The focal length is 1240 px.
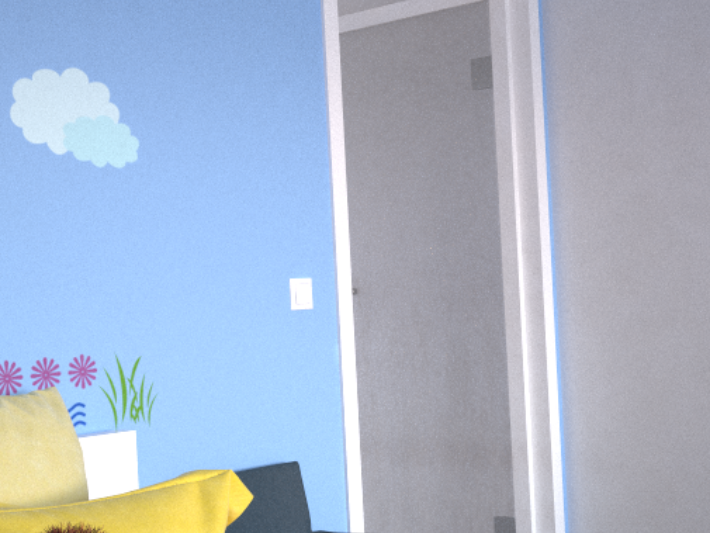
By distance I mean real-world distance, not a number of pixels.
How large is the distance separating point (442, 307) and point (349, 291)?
98 centimetres

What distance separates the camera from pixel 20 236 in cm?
256

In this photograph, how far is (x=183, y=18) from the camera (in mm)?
2944

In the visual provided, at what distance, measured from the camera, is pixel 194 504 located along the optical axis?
2090 millimetres

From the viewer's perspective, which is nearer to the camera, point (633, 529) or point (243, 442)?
point (243, 442)

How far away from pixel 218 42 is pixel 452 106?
135 centimetres

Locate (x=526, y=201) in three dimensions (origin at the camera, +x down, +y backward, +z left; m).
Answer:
(-0.21, -4.07, -0.55)

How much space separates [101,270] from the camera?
8.91 feet

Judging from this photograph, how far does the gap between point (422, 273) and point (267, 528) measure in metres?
1.53

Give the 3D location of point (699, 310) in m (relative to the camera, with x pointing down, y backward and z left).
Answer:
(0.13, -3.79, -1.01)

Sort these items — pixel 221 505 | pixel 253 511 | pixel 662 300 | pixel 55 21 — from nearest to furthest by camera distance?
pixel 221 505, pixel 55 21, pixel 253 511, pixel 662 300

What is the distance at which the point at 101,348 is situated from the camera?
2705 mm

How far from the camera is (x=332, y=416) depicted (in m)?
3.26

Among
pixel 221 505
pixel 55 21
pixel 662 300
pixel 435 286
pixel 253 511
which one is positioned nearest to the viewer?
pixel 221 505

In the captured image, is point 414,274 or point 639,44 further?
point 414,274

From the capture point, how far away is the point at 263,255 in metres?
3.10

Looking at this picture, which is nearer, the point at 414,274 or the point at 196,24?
the point at 196,24

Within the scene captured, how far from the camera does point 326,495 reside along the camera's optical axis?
3.23 meters

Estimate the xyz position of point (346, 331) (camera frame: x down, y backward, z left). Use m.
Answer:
(0.17, -3.31, 0.02)

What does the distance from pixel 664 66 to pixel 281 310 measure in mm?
1495

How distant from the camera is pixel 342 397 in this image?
3.29 metres

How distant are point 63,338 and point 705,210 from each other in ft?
6.67

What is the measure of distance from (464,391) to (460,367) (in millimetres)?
81
